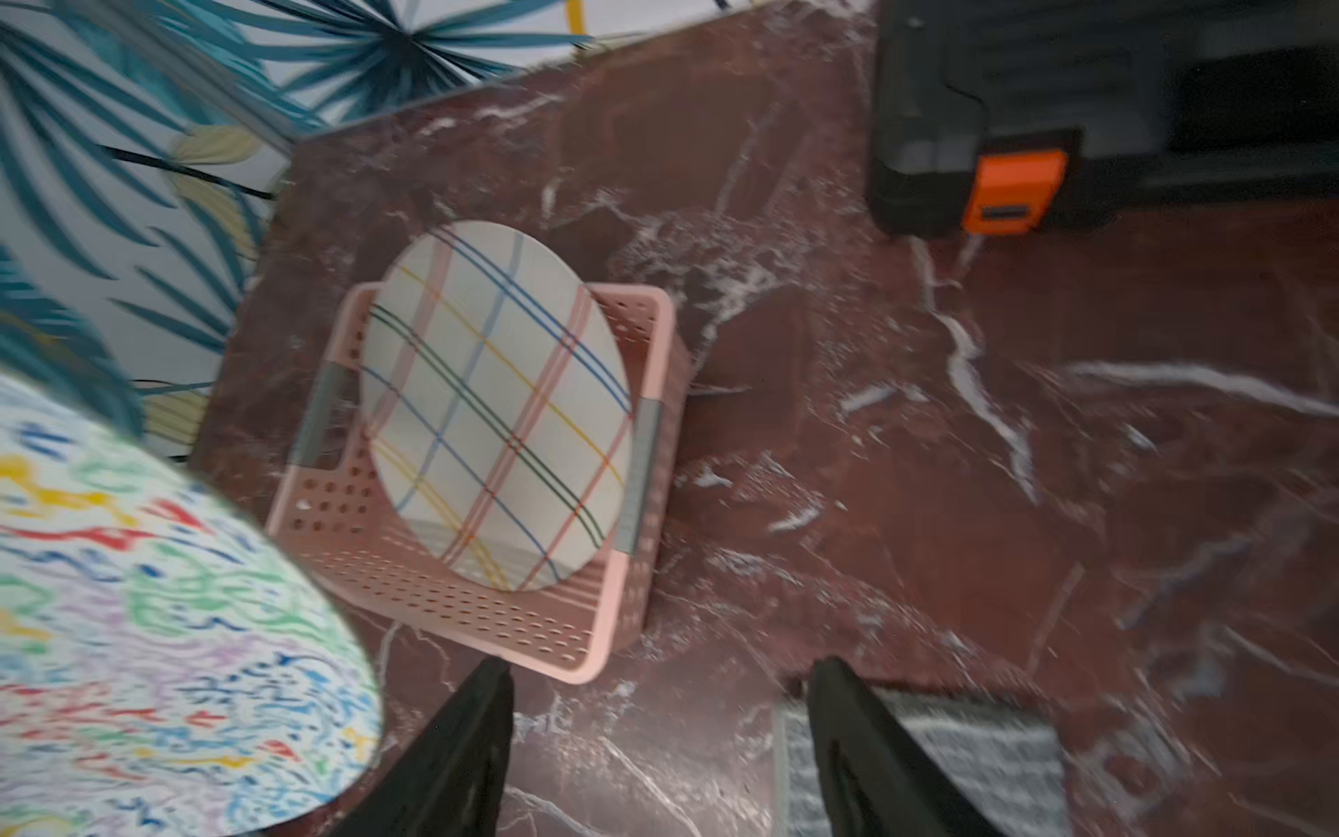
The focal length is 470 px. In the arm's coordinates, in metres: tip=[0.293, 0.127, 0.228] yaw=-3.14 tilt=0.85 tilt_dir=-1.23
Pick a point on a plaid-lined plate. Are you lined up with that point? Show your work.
Plaid-lined plate: at (499, 405)
Going straight down, the gripper lands at: (783, 615)
Error right in the image ≈ -0.189 m
Error up in the image ≈ 0.130 m
Image right, in the arm's axes = (cos(yaw), sin(yaw)) = (cos(-3.14), sin(-3.14)) = (-1.000, -0.002)
Image up, in the arm's axes = (-sin(yaw), cos(yaw)) = (0.002, -1.000)
Move = error right × image right + error up × image up = -0.189 × (-1.000, -0.002) + 0.130 × (0.002, -1.000) = (0.189, -0.130) m
New position = tip + move = (0.293, 0.127) + (0.189, -0.130) = (0.482, -0.003) m
Distance to move = √(0.189² + (-0.130)²) = 0.229 m
Lined up (within 0.02 m)? 0.229 ≥ 0.02, so no
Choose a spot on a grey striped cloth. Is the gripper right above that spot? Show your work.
Grey striped cloth: at (978, 762)
Going straight down, the gripper lands at: (783, 615)
Error right in the image ≈ 0.088 m
Error up in the image ≈ -0.056 m
Image right, in the arm's axes = (cos(yaw), sin(yaw)) = (cos(-3.14), sin(-3.14)) = (-1.000, -0.002)
Image up, in the arm's axes = (-sin(yaw), cos(yaw)) = (0.002, -1.000)
Move = error right × image right + error up × image up = 0.088 × (-1.000, -0.002) + (-0.056) × (0.002, -1.000) = (-0.088, 0.056) m
New position = tip + move = (0.293, 0.127) + (-0.088, 0.056) = (0.205, 0.183) m
Distance to move = √((-0.088)² + 0.056²) = 0.104 m
Lined up (within 0.02 m)? 0.104 ≥ 0.02, so no
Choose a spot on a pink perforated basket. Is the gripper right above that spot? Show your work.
Pink perforated basket: at (463, 615)
Going straight down, the gripper lands at: (783, 615)
Error right in the image ≈ -0.193 m
Error up in the image ≈ -0.004 m
Image right, in the arm's axes = (cos(yaw), sin(yaw)) = (cos(-3.14), sin(-3.14)) = (-1.000, -0.002)
Image up, in the arm's axes = (-sin(yaw), cos(yaw)) = (0.002, -1.000)
Move = error right × image right + error up × image up = -0.193 × (-1.000, -0.002) + (-0.004) × (0.002, -1.000) = (0.193, 0.004) m
New position = tip + move = (0.293, 0.127) + (0.193, 0.004) = (0.486, 0.131) m
Distance to move = √(0.193² + 0.004²) = 0.193 m
Lined up (within 0.02 m)? 0.193 ≥ 0.02, so no
